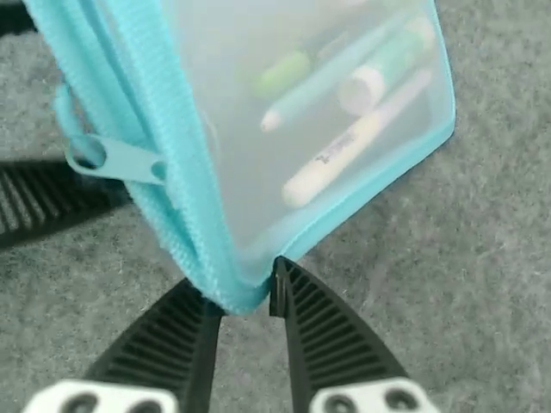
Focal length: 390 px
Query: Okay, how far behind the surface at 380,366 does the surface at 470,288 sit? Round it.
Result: Something like 16 cm.
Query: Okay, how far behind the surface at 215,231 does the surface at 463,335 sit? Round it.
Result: Something like 15 cm.
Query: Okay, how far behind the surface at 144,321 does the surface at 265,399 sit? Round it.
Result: Something like 13 cm.
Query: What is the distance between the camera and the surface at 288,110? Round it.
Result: The camera is 15 cm from the surface at 288,110.
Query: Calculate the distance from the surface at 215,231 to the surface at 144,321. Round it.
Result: It comes to 3 cm.
